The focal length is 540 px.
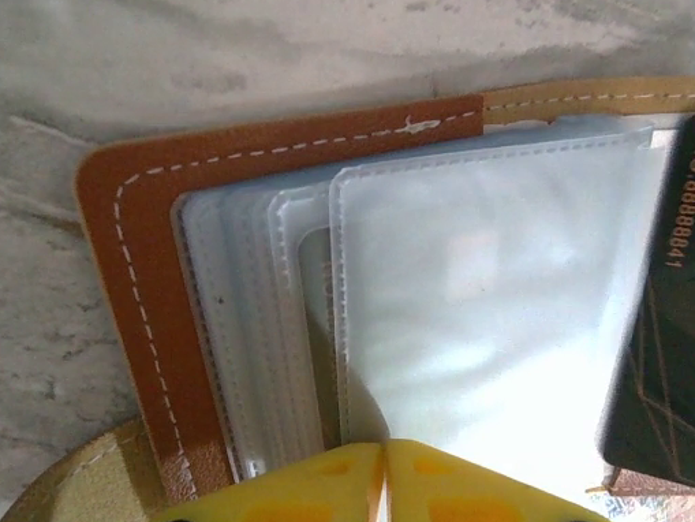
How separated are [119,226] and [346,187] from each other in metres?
0.028

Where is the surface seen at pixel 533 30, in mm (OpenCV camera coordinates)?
(29, -36, 83)

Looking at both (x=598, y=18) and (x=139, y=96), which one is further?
(x=598, y=18)

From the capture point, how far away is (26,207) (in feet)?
0.217

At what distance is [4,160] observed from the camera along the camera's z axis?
0.208 ft

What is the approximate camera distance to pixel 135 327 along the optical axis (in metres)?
0.072

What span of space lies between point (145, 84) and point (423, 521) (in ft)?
0.204

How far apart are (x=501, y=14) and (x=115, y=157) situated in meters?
0.059

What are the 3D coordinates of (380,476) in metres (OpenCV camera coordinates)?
(0.005, 0.035, 0.085)

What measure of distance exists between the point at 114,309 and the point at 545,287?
6.8 centimetres

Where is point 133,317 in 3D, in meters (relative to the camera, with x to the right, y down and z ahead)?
(-0.028, 0.008, 0.072)

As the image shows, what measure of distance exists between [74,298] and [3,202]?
0.015m

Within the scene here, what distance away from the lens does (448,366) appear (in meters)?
0.090

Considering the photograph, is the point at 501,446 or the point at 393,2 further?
the point at 501,446

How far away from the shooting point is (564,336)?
0.100 metres

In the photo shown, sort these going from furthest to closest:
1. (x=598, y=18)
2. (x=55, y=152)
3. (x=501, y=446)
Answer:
1. (x=501, y=446)
2. (x=598, y=18)
3. (x=55, y=152)

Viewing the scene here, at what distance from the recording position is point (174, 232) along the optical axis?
6.9 cm

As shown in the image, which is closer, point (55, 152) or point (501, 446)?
point (55, 152)

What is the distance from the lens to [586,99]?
0.088 metres

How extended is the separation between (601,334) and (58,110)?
0.100m

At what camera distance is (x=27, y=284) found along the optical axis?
0.070 m

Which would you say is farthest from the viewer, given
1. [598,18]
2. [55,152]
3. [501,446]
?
[501,446]

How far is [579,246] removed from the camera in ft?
0.296
